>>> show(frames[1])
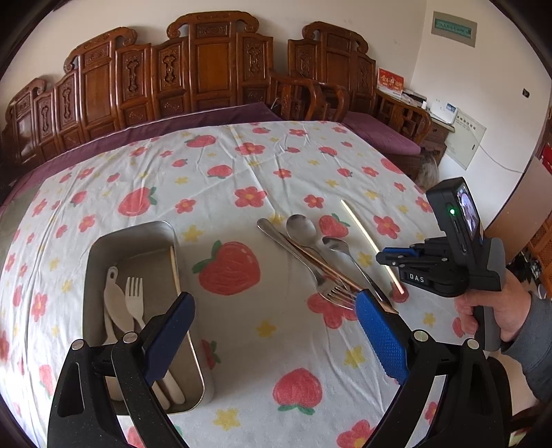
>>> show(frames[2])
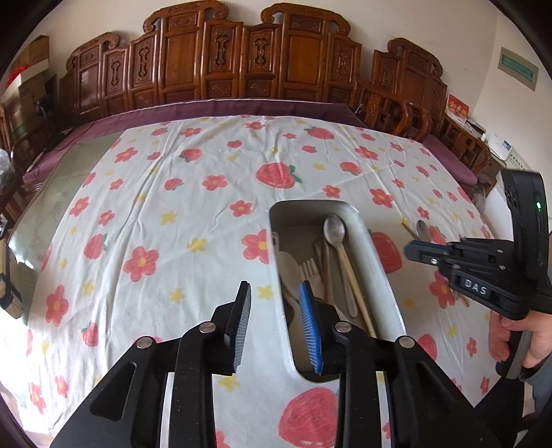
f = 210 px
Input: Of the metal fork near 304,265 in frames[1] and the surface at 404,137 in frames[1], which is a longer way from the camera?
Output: the surface at 404,137 in frames[1]
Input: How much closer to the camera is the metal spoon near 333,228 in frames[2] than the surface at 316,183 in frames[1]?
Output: 110 millimetres
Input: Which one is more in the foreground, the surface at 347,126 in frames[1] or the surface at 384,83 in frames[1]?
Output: the surface at 347,126 in frames[1]
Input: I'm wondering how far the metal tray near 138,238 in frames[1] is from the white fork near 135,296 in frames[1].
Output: roughly 76 millimetres
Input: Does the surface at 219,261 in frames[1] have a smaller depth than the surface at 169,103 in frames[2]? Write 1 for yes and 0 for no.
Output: 1
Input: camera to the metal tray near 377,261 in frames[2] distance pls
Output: roughly 225 millimetres
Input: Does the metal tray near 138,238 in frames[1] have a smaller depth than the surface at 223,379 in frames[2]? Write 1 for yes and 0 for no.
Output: 0
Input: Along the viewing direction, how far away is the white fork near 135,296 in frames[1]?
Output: roughly 201 millimetres
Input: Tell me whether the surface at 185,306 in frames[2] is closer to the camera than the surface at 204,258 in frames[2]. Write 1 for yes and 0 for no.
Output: 1
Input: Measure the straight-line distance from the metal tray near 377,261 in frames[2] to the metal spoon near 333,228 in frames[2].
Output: roughly 84 millimetres
